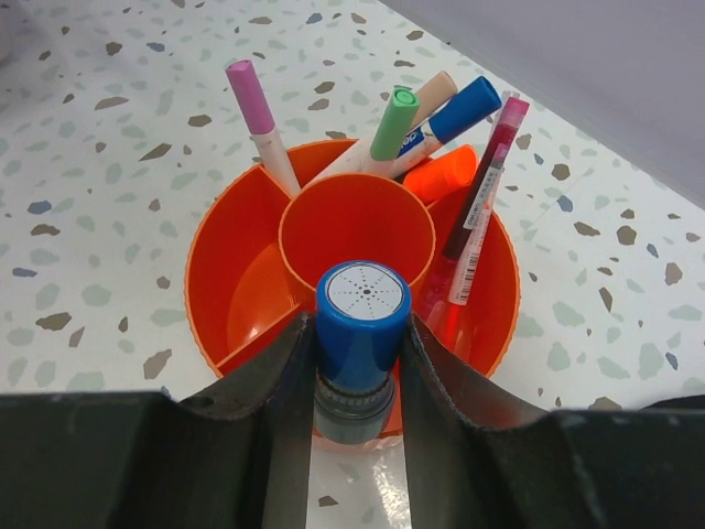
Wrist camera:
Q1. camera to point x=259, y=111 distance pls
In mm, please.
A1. 204 millimetres

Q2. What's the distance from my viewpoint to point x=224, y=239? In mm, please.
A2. 224 millimetres

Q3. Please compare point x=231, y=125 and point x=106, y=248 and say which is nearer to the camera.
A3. point x=106, y=248

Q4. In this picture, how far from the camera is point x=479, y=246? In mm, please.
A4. 215 millimetres

